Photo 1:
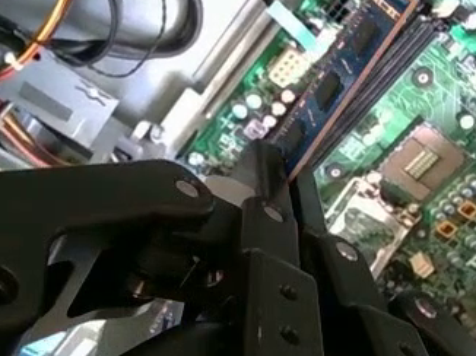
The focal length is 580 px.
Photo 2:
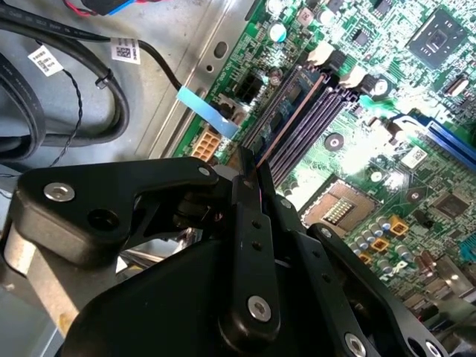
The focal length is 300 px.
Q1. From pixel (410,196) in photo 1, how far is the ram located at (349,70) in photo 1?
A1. Approximately 23 centimeters.

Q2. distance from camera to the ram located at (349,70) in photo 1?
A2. Approximately 15 centimeters.

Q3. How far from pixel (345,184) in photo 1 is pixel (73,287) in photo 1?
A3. Approximately 28 centimeters.

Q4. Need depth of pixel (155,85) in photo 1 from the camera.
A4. Approximately 34 centimeters.

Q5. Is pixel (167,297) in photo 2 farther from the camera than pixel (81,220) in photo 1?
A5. No.

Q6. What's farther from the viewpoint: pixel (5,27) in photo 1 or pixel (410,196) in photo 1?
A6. Pixel (410,196) in photo 1.

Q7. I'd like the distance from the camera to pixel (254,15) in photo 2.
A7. Approximately 14 centimeters.

